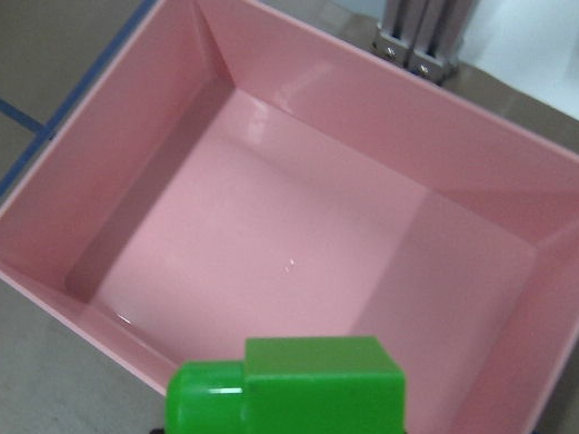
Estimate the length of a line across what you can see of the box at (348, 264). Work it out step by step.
Real span ≈ 32.3 cm
Endpoints: (65, 127), (562, 367)
Span in pixels = √((562 − 65)² + (367 − 127)²) = 552 px
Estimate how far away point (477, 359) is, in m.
0.370
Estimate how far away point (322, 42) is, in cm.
33.6
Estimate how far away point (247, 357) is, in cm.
14.1
